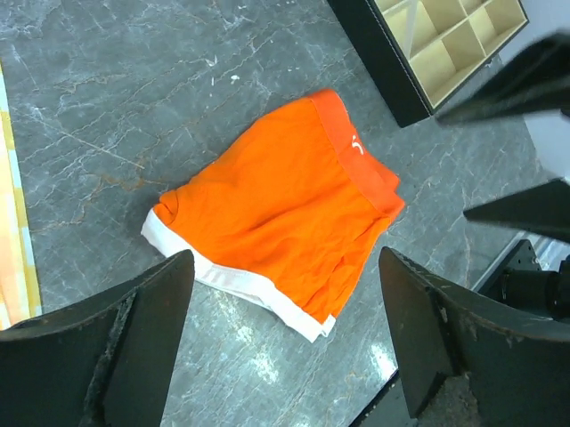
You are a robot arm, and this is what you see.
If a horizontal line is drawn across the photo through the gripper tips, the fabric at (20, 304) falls below it.
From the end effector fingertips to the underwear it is 154 mm.
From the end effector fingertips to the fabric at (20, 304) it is 188 mm.
